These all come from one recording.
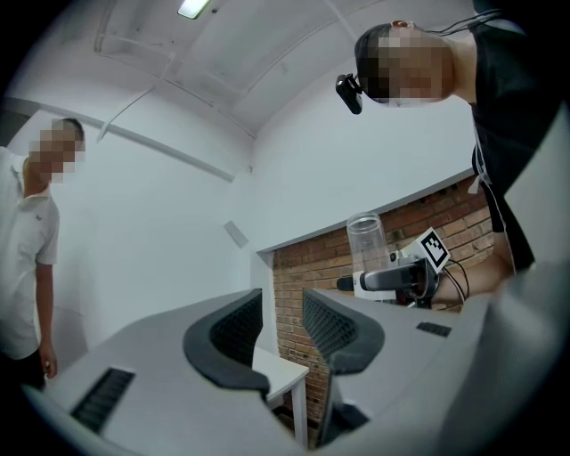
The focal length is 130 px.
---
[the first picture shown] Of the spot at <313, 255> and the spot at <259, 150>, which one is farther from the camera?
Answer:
spot at <259, 150>
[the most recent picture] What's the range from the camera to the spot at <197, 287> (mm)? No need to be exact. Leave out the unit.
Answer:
752
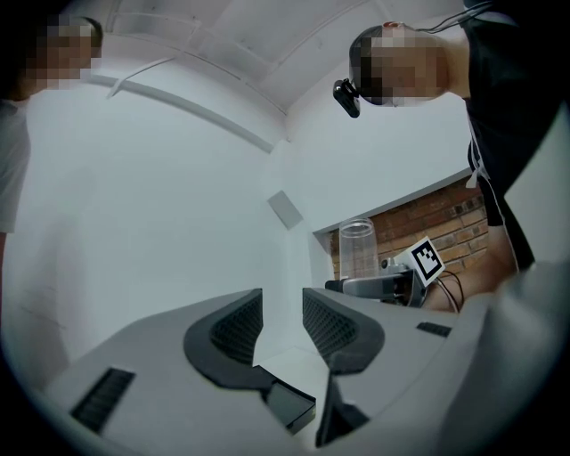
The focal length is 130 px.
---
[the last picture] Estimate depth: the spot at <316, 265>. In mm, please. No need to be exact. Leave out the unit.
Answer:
723
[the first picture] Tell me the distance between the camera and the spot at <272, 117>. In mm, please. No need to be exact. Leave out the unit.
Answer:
1569
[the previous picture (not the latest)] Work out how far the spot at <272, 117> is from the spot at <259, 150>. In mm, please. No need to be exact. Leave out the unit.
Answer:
668
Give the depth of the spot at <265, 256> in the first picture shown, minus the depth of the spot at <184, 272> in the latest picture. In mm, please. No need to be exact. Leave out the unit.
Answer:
645
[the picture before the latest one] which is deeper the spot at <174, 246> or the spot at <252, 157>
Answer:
spot at <252, 157>
